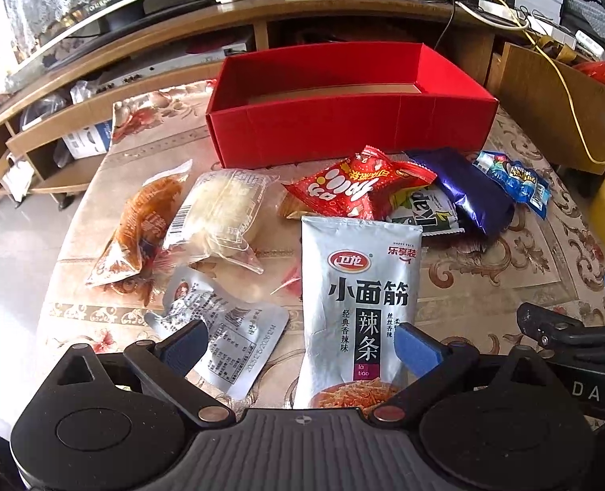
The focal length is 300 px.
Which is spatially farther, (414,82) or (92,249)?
(414,82)

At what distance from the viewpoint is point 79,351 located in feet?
0.244

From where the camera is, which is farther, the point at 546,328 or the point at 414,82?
the point at 414,82

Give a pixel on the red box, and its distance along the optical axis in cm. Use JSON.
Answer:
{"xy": [344, 128], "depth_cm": 25.1}

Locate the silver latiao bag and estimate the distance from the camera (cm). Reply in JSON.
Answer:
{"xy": [356, 300], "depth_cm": 15.1}

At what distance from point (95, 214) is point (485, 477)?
0.352 metres

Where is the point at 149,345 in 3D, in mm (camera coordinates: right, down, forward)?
(-56, 36, 94)

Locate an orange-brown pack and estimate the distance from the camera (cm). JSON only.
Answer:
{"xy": [133, 232], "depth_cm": 20.1}

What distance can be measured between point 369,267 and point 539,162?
29.9 centimetres

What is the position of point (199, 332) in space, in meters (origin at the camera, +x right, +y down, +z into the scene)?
(-0.047, 0.039, 0.126)

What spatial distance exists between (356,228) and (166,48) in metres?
0.535

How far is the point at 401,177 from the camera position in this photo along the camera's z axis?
20.4 cm

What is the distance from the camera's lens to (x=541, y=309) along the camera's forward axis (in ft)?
0.384

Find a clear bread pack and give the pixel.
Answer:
(220, 212)

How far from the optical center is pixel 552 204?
232 millimetres

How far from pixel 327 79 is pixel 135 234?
0.325m

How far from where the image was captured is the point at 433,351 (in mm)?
98

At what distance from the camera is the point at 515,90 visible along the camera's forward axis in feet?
1.220

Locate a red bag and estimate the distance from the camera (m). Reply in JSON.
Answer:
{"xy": [352, 188], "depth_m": 0.218}

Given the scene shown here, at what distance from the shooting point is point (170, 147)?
0.321 meters

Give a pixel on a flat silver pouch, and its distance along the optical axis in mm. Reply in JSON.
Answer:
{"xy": [220, 335], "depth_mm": 173}

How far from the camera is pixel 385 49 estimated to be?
34.0 centimetres

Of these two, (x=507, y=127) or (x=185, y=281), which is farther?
(x=507, y=127)
